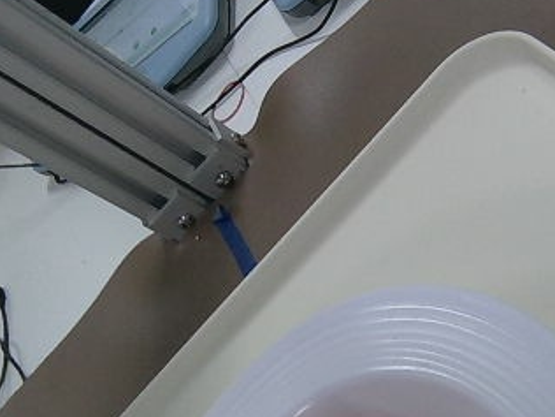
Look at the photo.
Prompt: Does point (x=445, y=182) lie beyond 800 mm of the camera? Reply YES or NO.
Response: NO

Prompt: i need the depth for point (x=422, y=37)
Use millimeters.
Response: 402 mm

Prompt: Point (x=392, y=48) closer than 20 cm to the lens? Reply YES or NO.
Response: NO

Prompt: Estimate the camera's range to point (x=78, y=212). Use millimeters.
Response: 842 mm

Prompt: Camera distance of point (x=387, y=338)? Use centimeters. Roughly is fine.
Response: 24 cm

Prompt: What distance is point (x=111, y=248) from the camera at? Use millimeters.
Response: 750 mm

